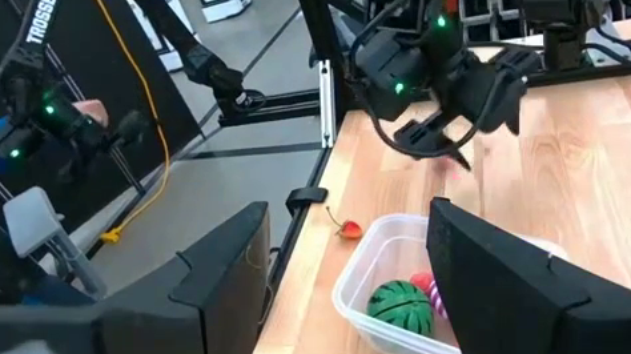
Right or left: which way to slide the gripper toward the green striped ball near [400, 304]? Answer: Right.
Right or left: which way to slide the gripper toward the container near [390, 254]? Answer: Right.
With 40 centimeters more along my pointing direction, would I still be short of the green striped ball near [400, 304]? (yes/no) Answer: No.
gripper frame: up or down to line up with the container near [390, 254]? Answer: Down.
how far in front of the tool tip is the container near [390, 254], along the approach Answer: ~26.6 centimeters.
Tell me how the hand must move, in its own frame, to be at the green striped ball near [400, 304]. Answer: 7.1 centimeters right / 20.2 centimeters down / 20.1 centimeters forward.
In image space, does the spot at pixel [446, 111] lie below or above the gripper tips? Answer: Above.
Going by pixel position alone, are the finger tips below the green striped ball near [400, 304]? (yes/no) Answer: No.
